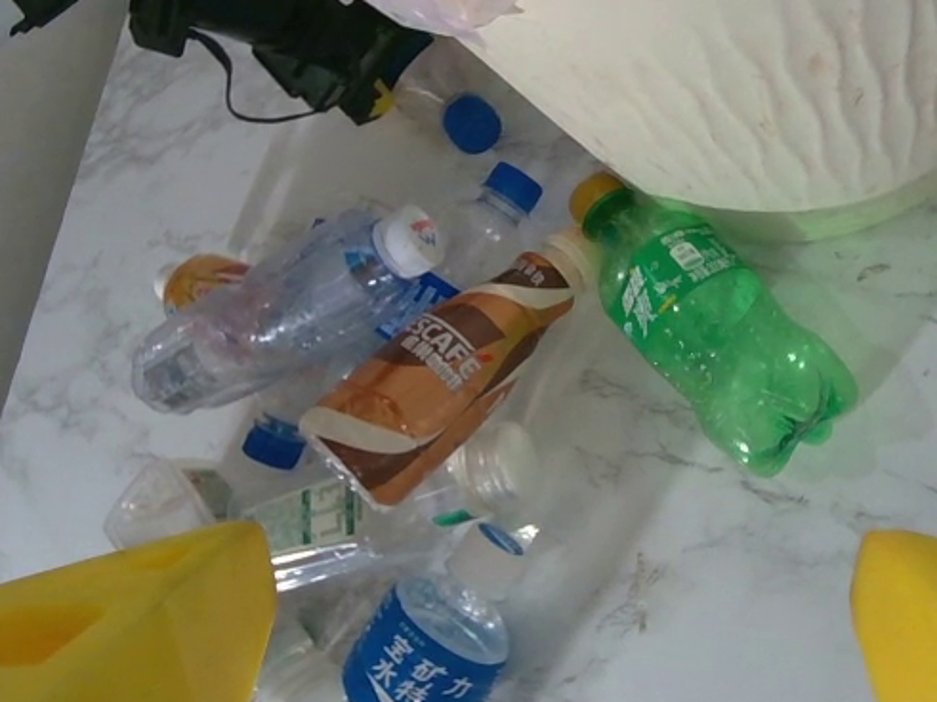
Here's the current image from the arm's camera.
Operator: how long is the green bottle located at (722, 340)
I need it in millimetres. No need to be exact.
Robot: 146 millimeters
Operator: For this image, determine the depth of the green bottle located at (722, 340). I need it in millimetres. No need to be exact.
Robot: 302 millimeters
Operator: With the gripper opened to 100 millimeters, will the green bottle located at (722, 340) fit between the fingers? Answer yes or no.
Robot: yes
